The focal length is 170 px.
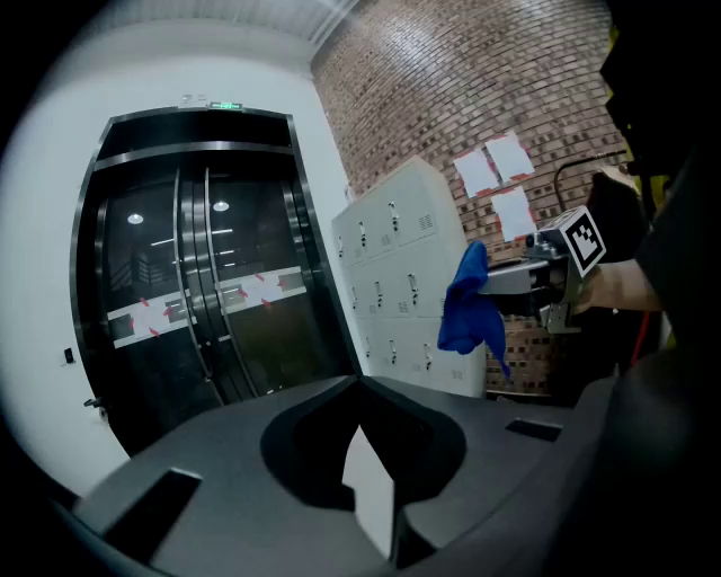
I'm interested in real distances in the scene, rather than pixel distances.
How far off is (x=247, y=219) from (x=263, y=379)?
129.4 cm

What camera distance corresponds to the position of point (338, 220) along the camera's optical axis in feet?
4.47

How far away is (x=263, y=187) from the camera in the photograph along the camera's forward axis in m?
1.32

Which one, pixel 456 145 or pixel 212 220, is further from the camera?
pixel 212 220

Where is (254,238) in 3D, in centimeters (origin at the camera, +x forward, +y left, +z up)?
(123.8, 87.9, 40.7)

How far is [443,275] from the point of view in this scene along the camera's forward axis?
2.731 feet

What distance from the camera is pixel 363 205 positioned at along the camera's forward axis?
1.12 meters

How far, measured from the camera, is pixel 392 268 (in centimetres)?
107.0

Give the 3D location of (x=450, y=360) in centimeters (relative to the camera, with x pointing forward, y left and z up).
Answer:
(89.1, -52.5, -42.7)

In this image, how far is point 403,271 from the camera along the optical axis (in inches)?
39.79

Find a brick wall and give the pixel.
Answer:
(451, 103)

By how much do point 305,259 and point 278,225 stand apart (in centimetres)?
39.2

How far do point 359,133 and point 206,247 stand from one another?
178.7cm

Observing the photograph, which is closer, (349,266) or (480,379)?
(480,379)

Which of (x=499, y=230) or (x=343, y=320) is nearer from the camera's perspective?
(x=499, y=230)

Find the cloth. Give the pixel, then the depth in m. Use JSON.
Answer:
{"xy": [466, 302], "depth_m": 0.194}

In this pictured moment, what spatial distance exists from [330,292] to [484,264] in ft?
4.05

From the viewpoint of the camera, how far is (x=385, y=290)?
115.5cm

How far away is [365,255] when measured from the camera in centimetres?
122.3
